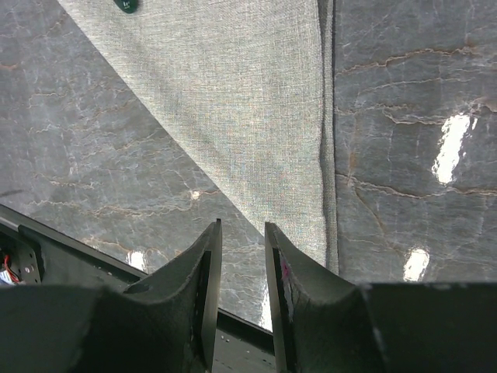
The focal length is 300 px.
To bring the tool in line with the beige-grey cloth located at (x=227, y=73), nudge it left.
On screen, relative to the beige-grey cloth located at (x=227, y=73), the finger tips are lower.
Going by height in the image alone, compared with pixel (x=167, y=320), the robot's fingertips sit higher.
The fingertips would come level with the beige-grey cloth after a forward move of 10 cm.
